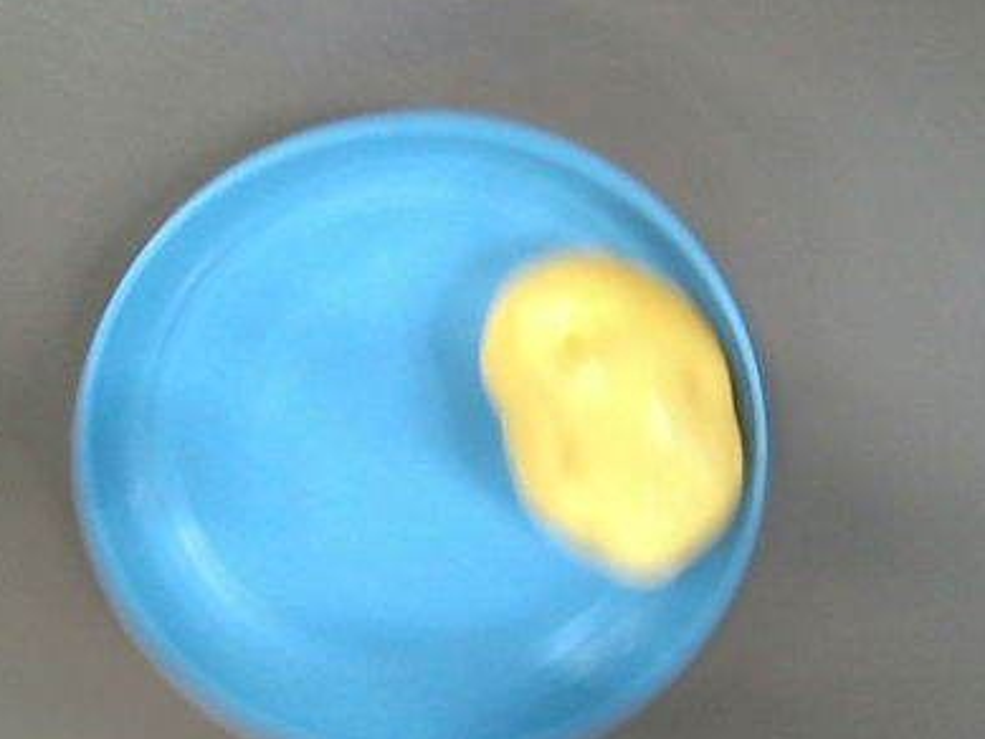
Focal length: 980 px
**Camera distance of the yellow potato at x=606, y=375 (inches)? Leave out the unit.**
9.9

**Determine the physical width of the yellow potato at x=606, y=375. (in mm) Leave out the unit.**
63

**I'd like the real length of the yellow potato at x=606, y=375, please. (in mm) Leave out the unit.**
94

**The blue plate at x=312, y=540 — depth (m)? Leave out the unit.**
0.305

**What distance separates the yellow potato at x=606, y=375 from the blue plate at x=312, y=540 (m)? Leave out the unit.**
0.109

